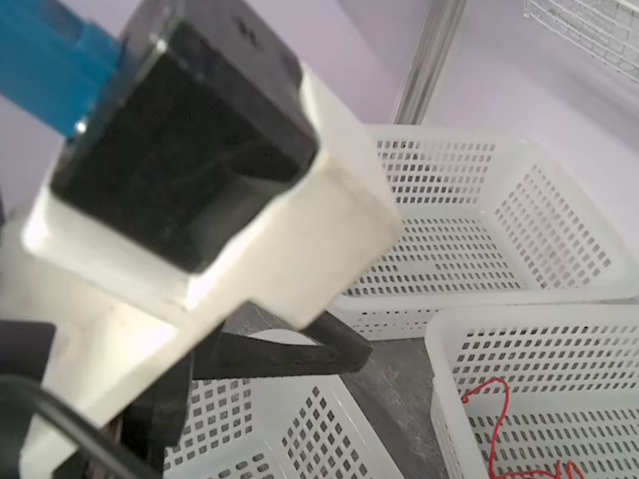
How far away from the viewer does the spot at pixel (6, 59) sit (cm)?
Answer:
The depth is 5.7 cm.
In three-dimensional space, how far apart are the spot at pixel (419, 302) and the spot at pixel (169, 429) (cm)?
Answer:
Just about 33.1 cm.
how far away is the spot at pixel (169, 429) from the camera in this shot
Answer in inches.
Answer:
Approximately 4.4 in.
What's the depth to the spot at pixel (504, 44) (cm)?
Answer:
66.9 cm.
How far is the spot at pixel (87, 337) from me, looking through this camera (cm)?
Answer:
9.4 cm, roughly.
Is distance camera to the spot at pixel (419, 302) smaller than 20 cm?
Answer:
no
